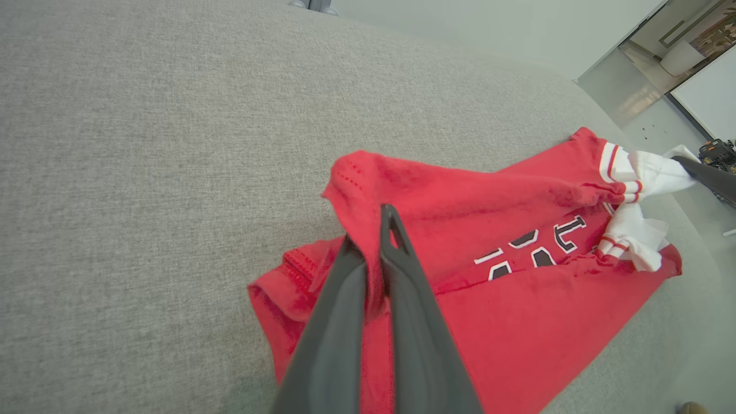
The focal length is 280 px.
depth from camera for pixel (510, 348)
Reply in plain English. It's about 6.9 inches away.
Who's closer to the camera, pixel (658, 132) or pixel (229, 217)? Reply in plain English. Pixel (229, 217).
is pixel (372, 76) closer than 4.2 inches to the camera No
please estimate depth for pixel (516, 131)
Reply in plain English. Maybe 12.4 inches.
What's the camera's distance to pixel (173, 152)? Reply in plain English. It's 6.1 inches away.
distance from camera to pixel (72, 199)? Reply in plain English. It's about 4.9 inches away.
